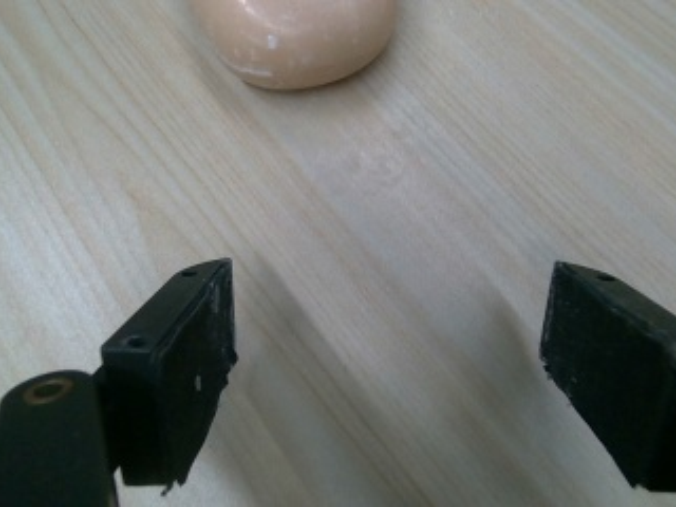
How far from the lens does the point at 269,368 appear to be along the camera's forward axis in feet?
0.37

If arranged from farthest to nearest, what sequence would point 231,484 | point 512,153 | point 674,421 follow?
point 512,153 > point 231,484 > point 674,421

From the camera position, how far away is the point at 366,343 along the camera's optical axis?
113 mm

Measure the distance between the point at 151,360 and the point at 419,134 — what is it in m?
0.10

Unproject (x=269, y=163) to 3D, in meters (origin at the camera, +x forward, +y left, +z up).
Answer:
(0.126, 0.019, 0.025)

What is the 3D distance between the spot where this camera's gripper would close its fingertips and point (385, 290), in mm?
6

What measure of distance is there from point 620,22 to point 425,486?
0.14 m

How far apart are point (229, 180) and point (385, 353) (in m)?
0.06

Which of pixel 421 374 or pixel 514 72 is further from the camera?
pixel 514 72

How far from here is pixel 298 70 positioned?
0.12 metres

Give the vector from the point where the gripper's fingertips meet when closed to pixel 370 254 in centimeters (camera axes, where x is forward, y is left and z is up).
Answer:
(0.7, 0.2, 0.6)

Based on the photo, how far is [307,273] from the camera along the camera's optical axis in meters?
0.12

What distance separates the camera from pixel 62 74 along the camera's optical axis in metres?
0.14

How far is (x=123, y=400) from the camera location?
6.3 centimetres

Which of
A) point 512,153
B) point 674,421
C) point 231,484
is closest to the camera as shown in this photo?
point 674,421

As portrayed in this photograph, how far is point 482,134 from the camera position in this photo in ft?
0.42

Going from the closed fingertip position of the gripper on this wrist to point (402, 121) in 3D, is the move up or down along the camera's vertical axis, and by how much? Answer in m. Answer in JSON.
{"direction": "up", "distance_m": 0.044}

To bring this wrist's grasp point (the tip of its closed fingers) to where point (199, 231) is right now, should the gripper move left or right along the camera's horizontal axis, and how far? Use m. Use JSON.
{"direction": "left", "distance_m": 0.047}

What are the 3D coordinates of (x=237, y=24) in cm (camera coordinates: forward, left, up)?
(11.2, 2.4, 5.6)

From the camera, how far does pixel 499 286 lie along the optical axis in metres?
0.12

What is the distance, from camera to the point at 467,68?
0.13 m

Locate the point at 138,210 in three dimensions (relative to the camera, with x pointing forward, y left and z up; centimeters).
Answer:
(12.4, 5.3, 1.2)

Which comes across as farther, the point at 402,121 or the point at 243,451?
the point at 402,121

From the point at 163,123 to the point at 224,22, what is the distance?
3.4 cm

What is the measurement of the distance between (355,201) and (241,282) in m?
0.04

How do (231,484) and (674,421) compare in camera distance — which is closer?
(674,421)

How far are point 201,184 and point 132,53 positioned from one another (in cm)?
4.9
